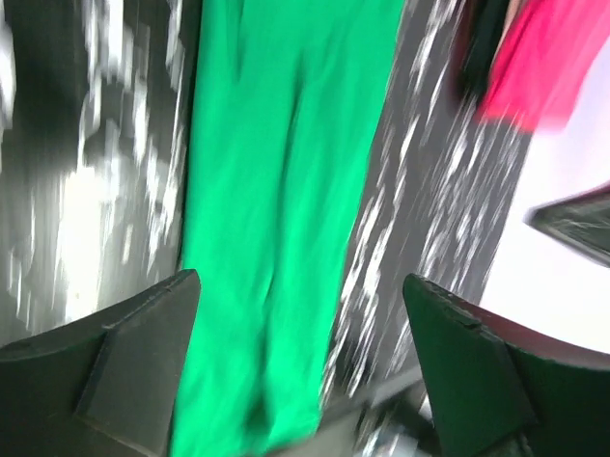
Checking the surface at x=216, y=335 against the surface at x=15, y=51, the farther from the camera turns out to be the surface at x=216, y=335.
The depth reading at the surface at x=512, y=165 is 66.4 cm.
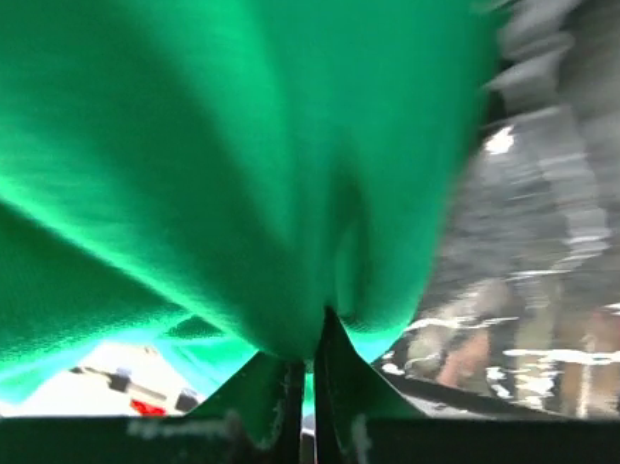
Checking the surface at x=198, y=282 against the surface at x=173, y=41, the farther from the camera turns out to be the surface at x=198, y=282.
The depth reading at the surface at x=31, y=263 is 9.7 cm.
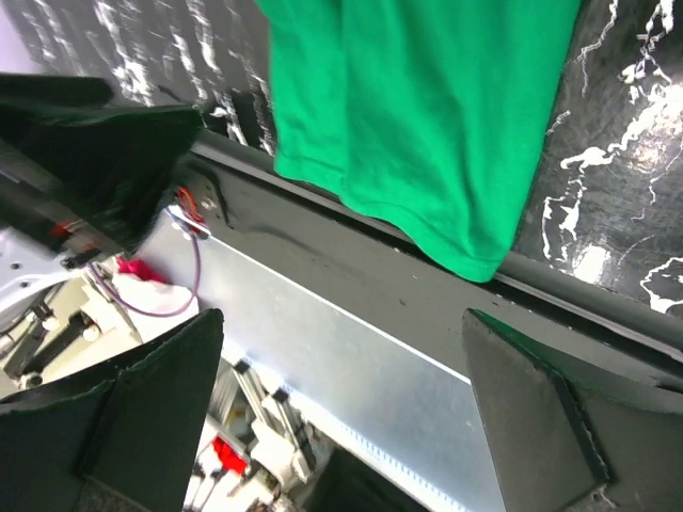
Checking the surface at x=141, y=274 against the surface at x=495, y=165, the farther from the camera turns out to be the surface at x=141, y=274.
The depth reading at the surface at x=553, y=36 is 17.4 cm.
